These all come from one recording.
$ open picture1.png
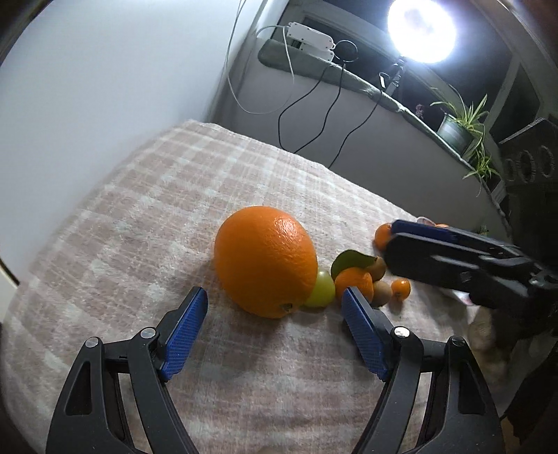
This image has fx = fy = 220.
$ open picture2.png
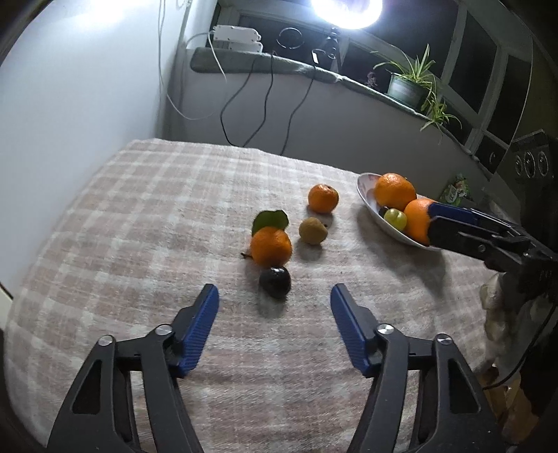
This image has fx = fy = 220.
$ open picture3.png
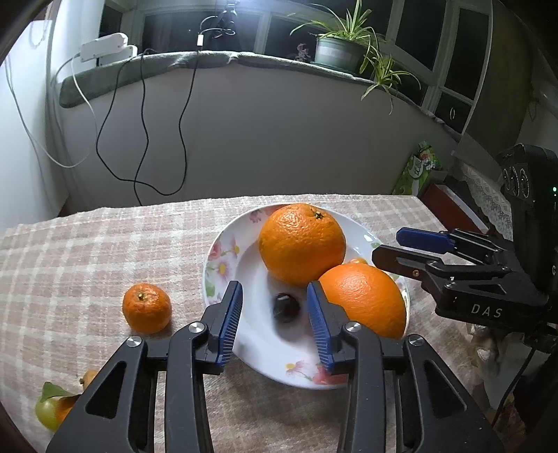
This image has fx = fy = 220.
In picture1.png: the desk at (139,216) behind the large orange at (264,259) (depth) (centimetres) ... 4.5
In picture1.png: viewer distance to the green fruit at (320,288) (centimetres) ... 15.1
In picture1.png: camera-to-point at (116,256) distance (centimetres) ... 12.5
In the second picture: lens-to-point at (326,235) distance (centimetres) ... 22.2
